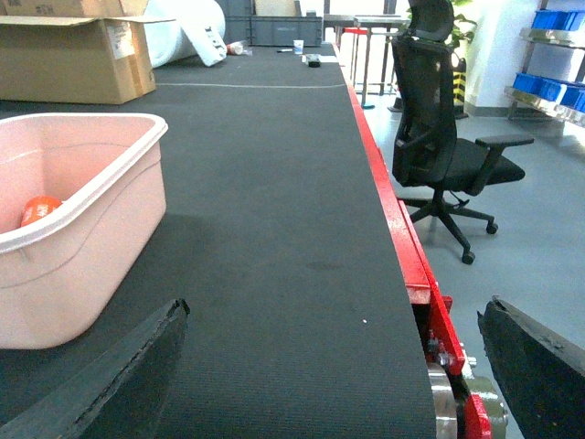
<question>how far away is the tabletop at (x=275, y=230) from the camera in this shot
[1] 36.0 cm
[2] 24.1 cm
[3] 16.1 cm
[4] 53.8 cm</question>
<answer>4</answer>
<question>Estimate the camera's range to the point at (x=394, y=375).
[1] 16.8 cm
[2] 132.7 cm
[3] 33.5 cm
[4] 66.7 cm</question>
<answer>3</answer>
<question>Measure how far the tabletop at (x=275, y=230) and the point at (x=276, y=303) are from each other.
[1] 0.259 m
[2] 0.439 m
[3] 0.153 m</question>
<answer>3</answer>
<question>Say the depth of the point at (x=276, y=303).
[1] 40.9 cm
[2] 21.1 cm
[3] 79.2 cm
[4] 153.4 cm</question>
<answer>1</answer>
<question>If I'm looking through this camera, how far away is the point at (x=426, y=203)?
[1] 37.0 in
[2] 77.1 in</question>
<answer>2</answer>
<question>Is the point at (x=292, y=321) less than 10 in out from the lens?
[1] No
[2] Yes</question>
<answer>1</answer>
